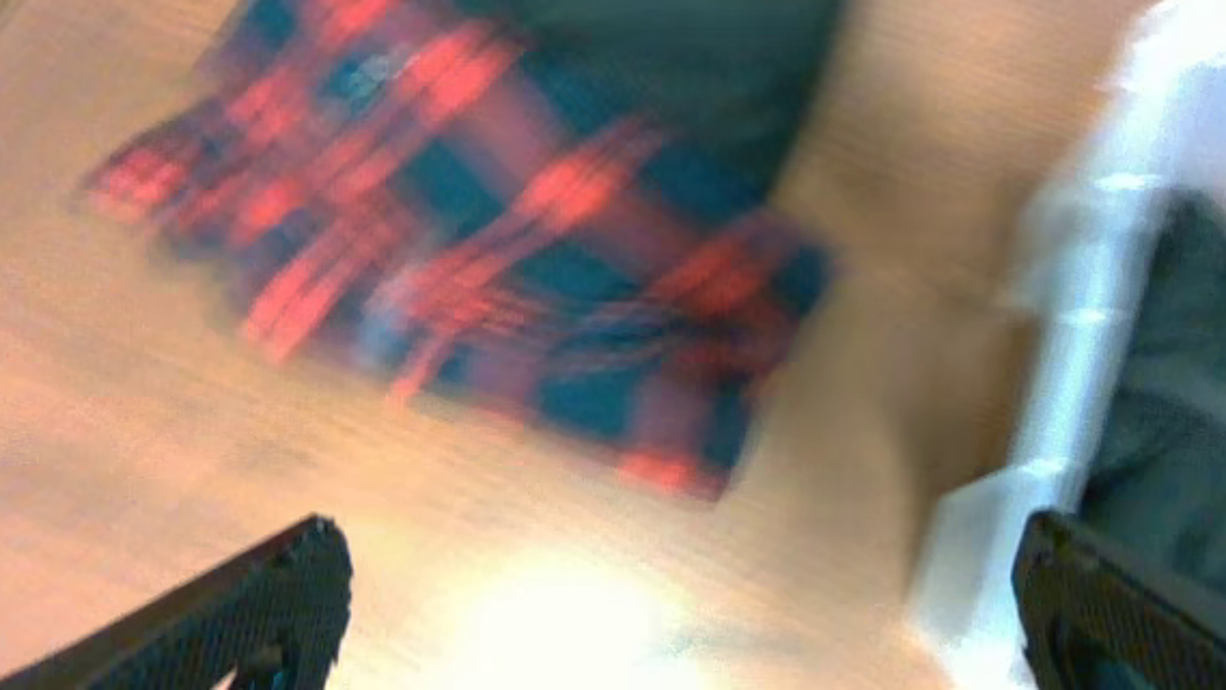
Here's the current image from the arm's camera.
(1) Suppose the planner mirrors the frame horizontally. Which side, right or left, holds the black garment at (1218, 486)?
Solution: left
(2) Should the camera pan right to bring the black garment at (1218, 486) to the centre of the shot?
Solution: yes
